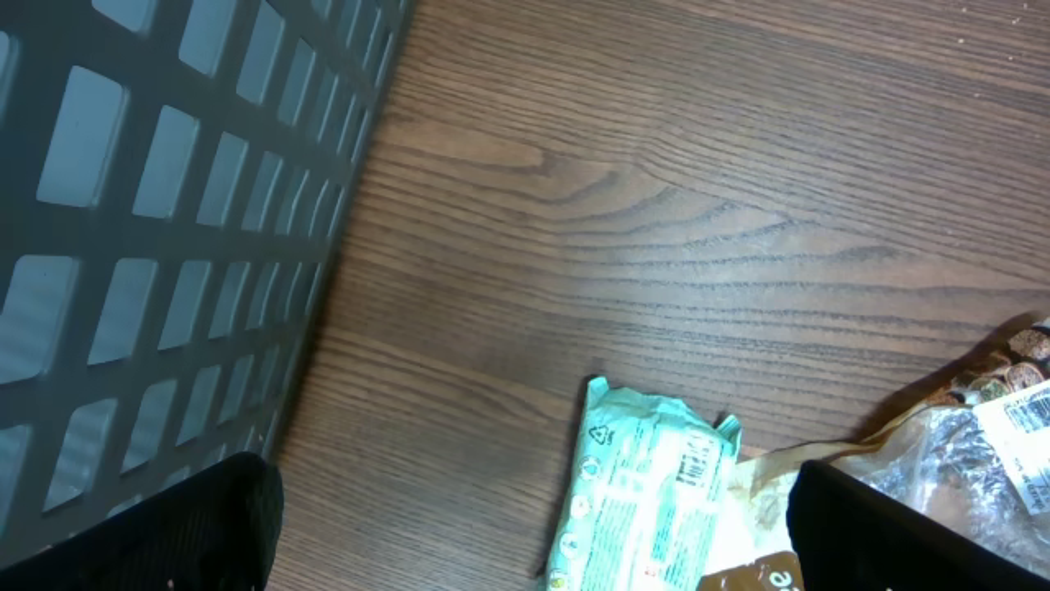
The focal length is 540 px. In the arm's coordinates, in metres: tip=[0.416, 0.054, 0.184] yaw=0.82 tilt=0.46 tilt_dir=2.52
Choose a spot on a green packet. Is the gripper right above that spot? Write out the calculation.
Green packet: pixel (653, 460)
Going straight down, the gripper lands at: (547, 360)
Gap right in the picture ≈ 0.052 m
Gap up in the picture ≈ -0.045 m
Picture right, in the arm's axes = (cos(yaw), sin(yaw)) = (cos(0.82), sin(0.82)) = (0.682, 0.731)
Picture up, in the arm's axes = (-sin(yaw), cos(yaw)) = (-0.731, 0.682)
Move = gap right × picture right + gap up × picture up = 0.052 × (0.682, 0.731) + (-0.045) × (-0.731, 0.682) = (0.068, 0.007) m
Target = tip + move = (0.416, 0.054) + (0.068, 0.007) = (0.484, 0.061) m
Length of the move = √(0.068² + 0.007²) = 0.068 m
Lined up (within 0.02 m)? 0.068 ≥ 0.02, so no
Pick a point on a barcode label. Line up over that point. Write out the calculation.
Barcode label: pixel (1022, 409)
Going straight down, the gripper lands at: (547, 360)
Gap right in the picture ≈ 0.211 m
Gap up in the picture ≈ -0.014 m
Picture right, in the arm's axes = (cos(yaw), sin(yaw)) = (cos(0.82), sin(0.82)) = (0.682, 0.731)
Picture up, in the arm's axes = (-sin(yaw), cos(yaw)) = (-0.731, 0.682)
Move = gap right × picture right + gap up × picture up = 0.211 × (0.682, 0.731) + (-0.014) × (-0.731, 0.682) = (0.154, 0.145) m
Target = tip + move = (0.416, 0.054) + (0.154, 0.145) = (0.570, 0.199) m
Length of the move = √(0.154² + 0.145²) = 0.212 m
Already lined up (within 0.02 m)? 0.212 ≥ 0.02, so no
